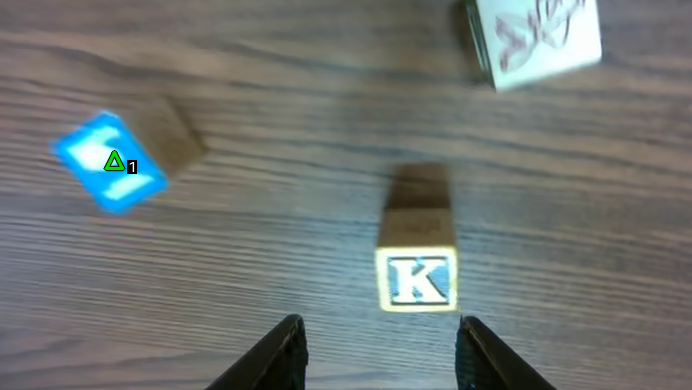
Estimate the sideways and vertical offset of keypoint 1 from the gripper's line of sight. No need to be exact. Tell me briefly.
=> About 94 mm left and 26 mm up.
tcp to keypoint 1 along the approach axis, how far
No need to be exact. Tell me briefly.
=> Approx. 56 mm.
